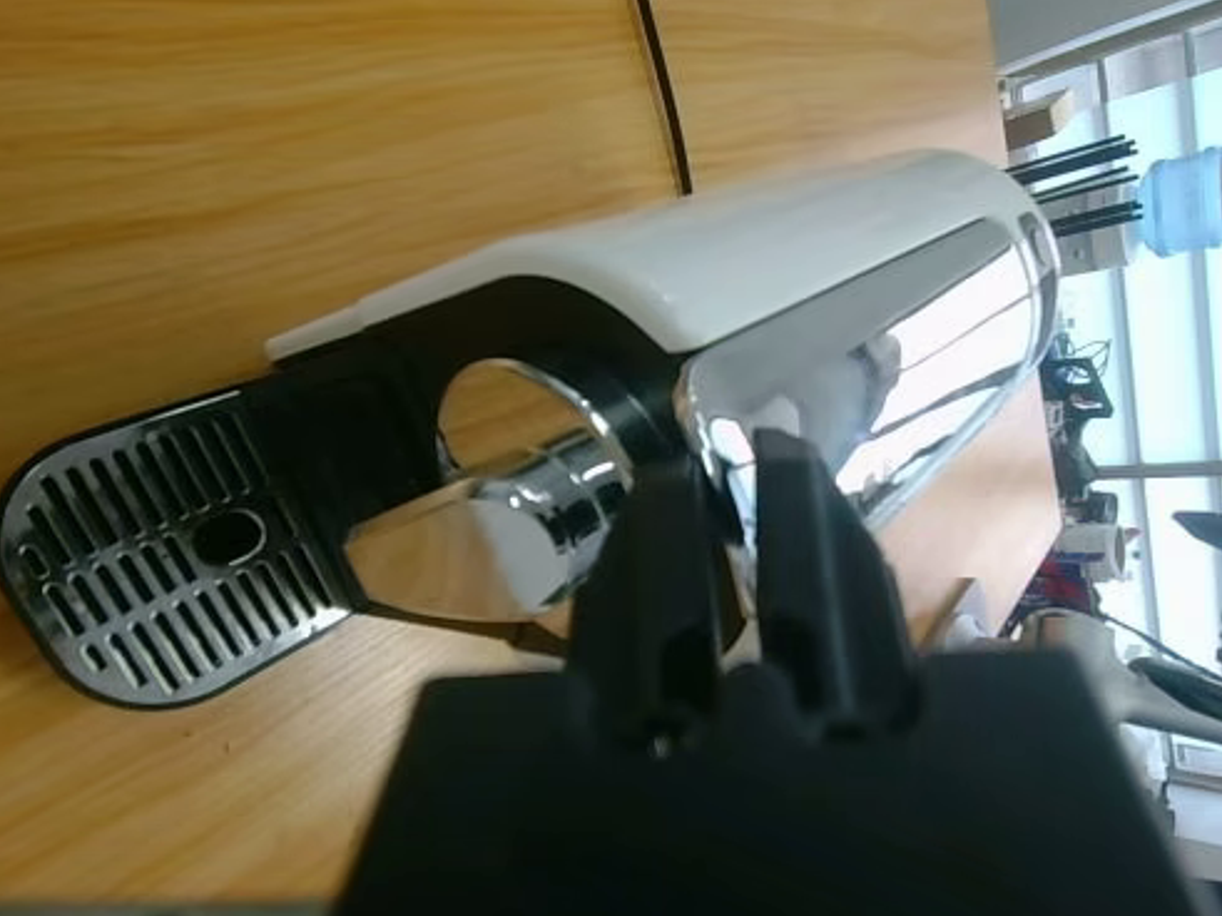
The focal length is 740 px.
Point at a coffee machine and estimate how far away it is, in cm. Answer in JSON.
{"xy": [240, 518], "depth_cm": 23.4}
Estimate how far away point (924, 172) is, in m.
0.220
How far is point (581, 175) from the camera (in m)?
0.373
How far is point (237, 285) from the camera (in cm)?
25.5
